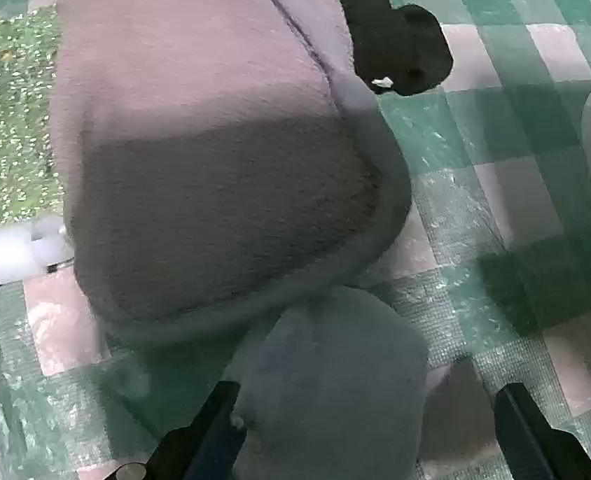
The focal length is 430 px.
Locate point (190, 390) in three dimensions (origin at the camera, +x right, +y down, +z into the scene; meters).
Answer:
(-0.036, 0.049, 0.134)

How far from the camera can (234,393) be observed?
107 mm

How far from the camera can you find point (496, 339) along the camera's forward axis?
13.7cm

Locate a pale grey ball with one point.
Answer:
(332, 399)

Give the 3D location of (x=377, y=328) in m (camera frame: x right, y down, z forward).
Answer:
(0.023, 0.025, 0.119)

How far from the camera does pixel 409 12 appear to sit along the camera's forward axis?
149 mm

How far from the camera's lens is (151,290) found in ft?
0.34

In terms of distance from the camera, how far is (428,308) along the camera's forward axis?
0.14 m

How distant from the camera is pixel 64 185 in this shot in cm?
11.8

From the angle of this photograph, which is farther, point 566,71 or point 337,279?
point 566,71

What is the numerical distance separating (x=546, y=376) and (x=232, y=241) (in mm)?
120

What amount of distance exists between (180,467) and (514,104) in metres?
0.18

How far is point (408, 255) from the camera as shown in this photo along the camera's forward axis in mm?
148

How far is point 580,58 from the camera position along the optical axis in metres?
0.17

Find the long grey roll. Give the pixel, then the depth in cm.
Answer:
[204, 103], 9.9 cm

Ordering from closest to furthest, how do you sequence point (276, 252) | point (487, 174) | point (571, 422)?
1. point (276, 252)
2. point (571, 422)
3. point (487, 174)

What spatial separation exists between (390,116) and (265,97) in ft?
0.26

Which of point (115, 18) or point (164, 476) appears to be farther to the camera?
point (115, 18)

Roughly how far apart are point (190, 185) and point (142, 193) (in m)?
0.01
